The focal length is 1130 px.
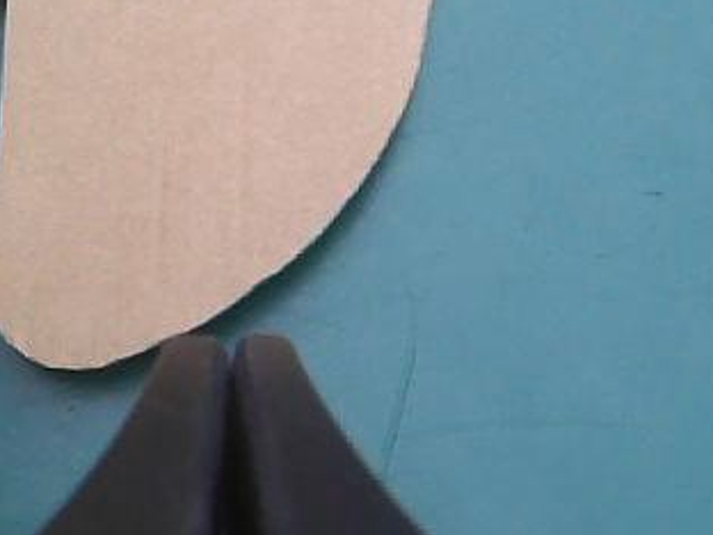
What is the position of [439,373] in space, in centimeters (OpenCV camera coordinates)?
(1.4, 1.8, 19.9)

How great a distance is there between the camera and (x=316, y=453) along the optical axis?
9.6 cm

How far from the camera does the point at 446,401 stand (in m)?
0.198

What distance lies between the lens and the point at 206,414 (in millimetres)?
100

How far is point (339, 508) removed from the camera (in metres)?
0.088

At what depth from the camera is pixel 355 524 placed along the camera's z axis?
86 mm

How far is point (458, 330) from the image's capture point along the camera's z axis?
201 millimetres

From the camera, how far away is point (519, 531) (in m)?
0.193

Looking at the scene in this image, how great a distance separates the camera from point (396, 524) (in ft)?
0.286

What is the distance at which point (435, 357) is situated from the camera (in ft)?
0.656
